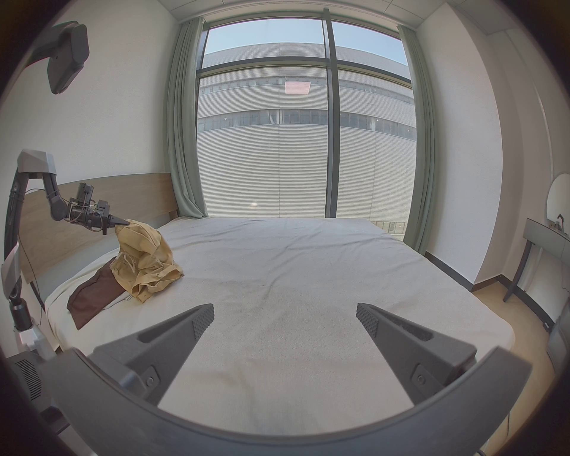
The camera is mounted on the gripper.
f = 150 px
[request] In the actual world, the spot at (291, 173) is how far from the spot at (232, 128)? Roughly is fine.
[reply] Estimated: 75 cm.
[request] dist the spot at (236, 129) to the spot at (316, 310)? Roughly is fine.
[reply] Looks like 163 cm.
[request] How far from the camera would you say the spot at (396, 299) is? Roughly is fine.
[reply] Maybe 41 cm.
